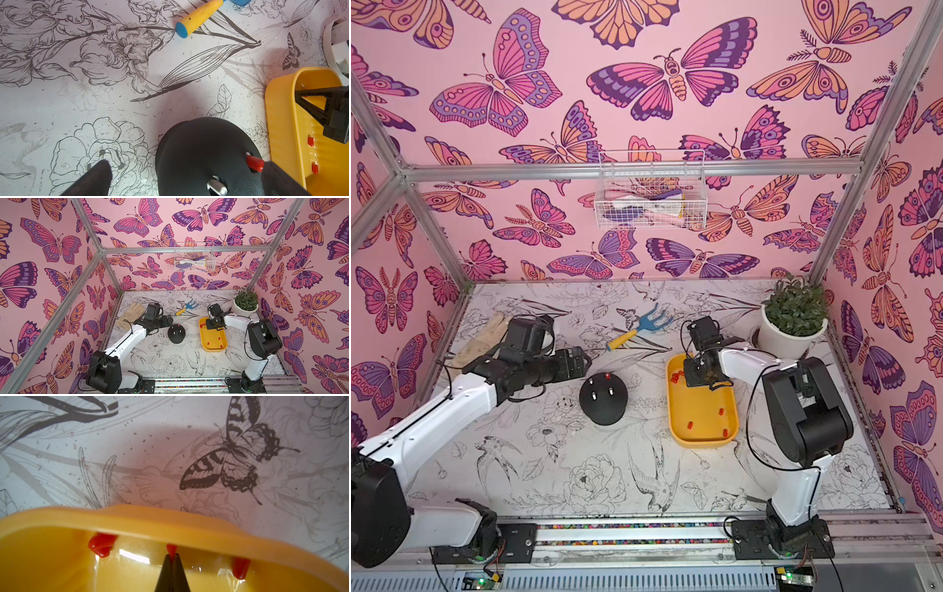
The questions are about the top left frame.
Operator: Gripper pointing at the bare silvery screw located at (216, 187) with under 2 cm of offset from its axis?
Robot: no
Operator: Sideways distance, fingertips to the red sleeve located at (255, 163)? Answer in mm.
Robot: Probably 59 mm to the right.
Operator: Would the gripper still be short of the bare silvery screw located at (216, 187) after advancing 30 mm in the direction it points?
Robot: no
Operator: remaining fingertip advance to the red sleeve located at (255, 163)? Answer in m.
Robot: Roughly 0.031 m ahead of the tips.
